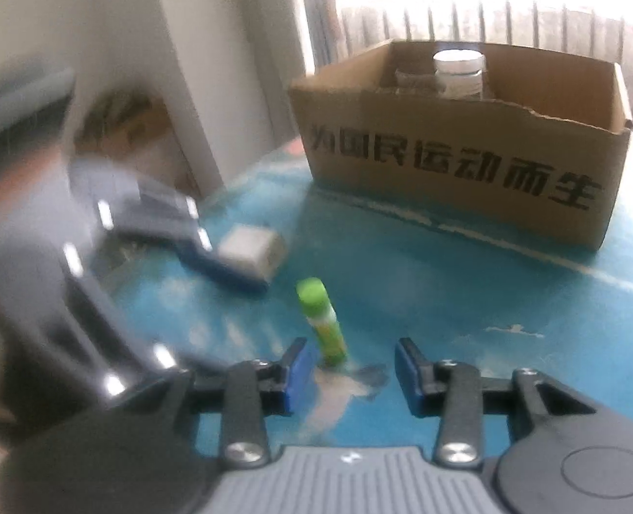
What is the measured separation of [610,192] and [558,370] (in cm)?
13.2

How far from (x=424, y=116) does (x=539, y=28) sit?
185.1 cm

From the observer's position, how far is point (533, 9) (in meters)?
1.272

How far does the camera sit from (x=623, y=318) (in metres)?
0.184

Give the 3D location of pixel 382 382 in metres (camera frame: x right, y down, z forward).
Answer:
(0.040, 0.079, 0.213)

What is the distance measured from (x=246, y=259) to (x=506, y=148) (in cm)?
22.1

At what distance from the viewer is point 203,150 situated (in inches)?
47.89

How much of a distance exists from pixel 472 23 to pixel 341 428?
2.136m

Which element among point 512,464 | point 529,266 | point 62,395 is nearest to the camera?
point 512,464

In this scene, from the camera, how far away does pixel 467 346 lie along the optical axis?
0.701 feet

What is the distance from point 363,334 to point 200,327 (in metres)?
0.136

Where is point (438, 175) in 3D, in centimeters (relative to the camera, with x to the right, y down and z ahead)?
(10.5, -7.1, 29.6)

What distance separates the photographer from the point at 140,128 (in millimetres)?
1152

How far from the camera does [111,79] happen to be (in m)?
1.241

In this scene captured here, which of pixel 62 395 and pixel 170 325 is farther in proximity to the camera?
pixel 170 325

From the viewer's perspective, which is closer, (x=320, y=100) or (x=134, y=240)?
(x=134, y=240)

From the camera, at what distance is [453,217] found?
1.007 ft

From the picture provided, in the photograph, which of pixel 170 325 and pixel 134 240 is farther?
pixel 170 325

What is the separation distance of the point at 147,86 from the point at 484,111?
1345 mm

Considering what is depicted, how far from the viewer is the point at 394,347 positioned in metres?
0.229

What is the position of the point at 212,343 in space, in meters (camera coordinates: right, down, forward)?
(-0.083, 0.068, 0.270)

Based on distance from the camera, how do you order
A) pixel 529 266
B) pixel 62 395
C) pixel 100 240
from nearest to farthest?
pixel 62 395 → pixel 100 240 → pixel 529 266

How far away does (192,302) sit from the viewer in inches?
12.29
